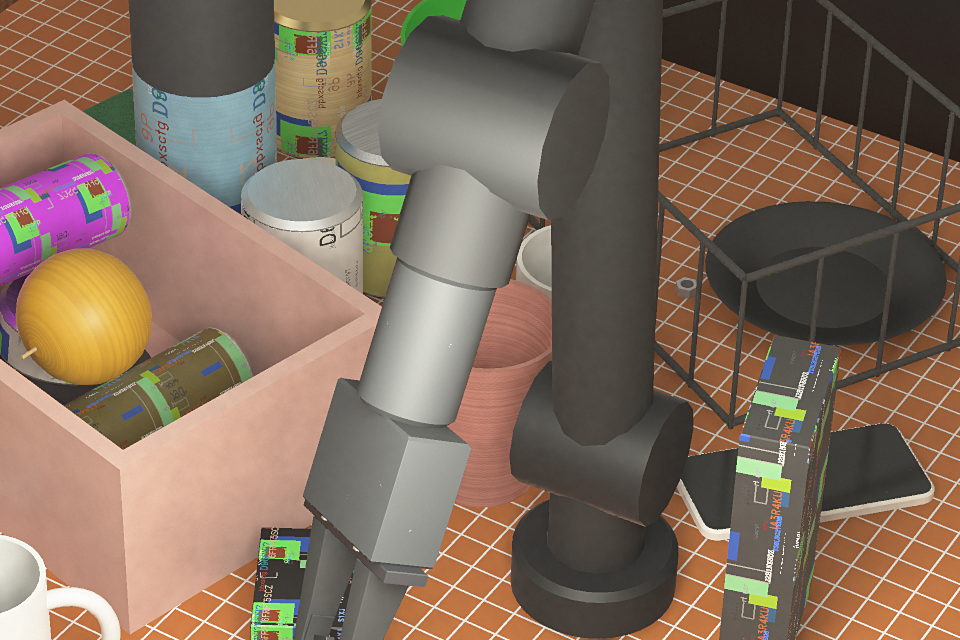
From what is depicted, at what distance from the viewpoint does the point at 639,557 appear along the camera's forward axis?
66.38 inches

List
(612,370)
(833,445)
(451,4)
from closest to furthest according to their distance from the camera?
1. (612,370)
2. (833,445)
3. (451,4)

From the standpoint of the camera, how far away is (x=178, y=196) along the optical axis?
1.811 m

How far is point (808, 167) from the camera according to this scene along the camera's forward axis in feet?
6.749

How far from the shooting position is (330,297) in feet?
5.697

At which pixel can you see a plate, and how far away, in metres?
(842, 276), 1.952 metres

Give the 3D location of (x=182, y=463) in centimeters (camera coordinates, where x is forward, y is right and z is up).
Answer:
(164.0, -16.2, -7.8)

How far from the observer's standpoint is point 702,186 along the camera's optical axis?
6.680 ft

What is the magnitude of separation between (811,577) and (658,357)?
227mm

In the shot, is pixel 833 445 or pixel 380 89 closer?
pixel 833 445

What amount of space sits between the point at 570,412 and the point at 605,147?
0.189 metres

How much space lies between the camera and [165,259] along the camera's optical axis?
1853mm

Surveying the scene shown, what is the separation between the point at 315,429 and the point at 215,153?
0.225 metres

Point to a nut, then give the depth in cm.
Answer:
[686, 287], 194.4 cm

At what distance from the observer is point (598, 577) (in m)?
1.672

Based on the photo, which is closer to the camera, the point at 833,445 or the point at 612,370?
the point at 612,370

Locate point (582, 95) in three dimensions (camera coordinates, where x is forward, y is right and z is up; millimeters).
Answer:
(1300, 44, 97)

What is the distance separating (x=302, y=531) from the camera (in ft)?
5.601

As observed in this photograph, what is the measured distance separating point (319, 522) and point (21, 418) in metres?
0.333
